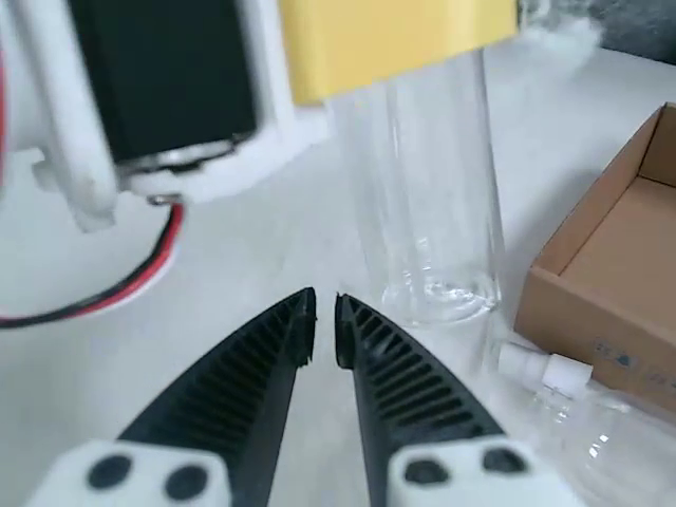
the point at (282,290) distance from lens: 0.30 m
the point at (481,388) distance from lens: 0.24 m
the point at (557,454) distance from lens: 0.21 m
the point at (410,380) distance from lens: 0.10 m
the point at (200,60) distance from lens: 0.07 m
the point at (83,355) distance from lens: 0.29 m
